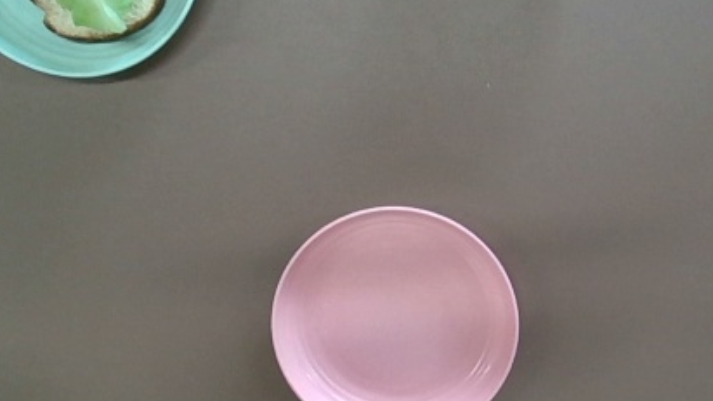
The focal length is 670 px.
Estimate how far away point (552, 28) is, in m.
0.514
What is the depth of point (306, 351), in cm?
56.0
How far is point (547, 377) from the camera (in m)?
0.573
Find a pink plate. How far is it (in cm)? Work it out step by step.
Location: (396, 308)
Opposite edges: (273, 324), (517, 324)
Span in pixels = 517 - 273 = 244 px
Physical span ≈ 19.7 cm
Distance from the camera = focal length * physical span / span in pixels = 670 * 19.7 / 244 = 54.1 cm
